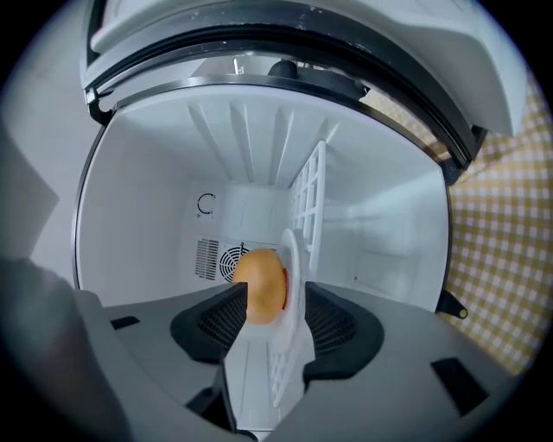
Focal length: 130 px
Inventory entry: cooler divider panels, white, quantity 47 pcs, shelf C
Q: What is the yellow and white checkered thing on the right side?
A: It looks like a checkered cloth, possibly a tablecloth.
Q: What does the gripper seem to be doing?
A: It seems to be putting items into the white container or taking them out.
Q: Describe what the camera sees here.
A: A two-fingered gripper reaches into an open white container that looks like a small cooler or fridge, with a white slotted divider inside. Between its dark ribbed fingertips are a rounded orange item and a white, plate-like object. A yellow and white checkered cloth is visible on the right.
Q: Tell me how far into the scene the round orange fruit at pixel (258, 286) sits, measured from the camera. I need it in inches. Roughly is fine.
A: 5
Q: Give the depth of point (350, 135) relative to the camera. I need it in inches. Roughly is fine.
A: 4
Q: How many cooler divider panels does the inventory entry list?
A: The entry lists 47 pcs.
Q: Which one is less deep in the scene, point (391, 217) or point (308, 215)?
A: point (308, 215)
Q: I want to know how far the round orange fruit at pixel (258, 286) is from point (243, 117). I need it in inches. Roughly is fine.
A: 7
